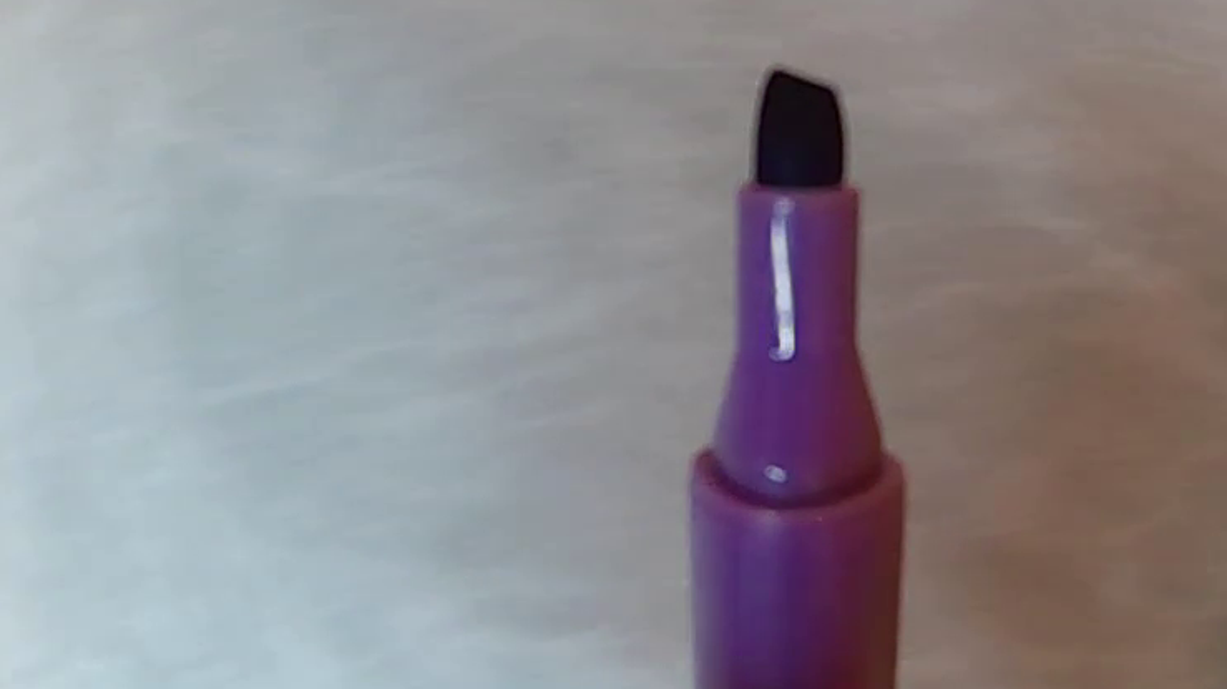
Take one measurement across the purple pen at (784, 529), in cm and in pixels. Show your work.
Real size ~ 1.4 cm
Edge pixels: (693, 529), (902, 529)
Apparent size = 902 - 693 = 209 px
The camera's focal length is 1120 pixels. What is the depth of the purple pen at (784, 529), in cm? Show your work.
Depth = focal length * real size / apparent size = 1120 * 1.4 / 209 = 7.5 cm
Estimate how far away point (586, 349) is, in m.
0.17
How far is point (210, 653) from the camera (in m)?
0.16
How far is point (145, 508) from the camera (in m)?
0.16
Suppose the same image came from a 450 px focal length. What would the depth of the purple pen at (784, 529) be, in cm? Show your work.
Depth = focal length * real size / apparent size = 450 * 1.4 / 209 = 3.0 cm
